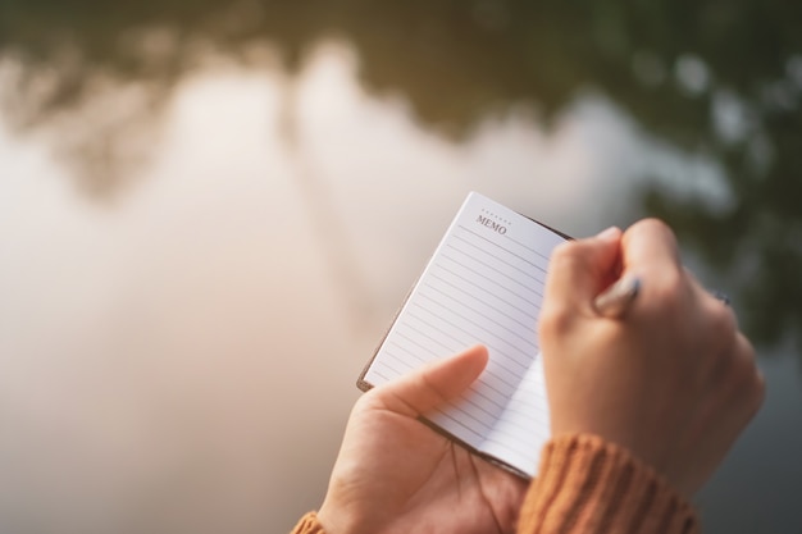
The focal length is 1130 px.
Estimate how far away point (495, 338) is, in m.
0.489
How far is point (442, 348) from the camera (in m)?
0.490
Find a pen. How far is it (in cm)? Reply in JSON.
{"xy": [628, 295], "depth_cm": 41.2}
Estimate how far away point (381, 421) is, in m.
0.483
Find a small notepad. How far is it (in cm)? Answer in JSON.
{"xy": [486, 315], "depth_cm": 49.4}
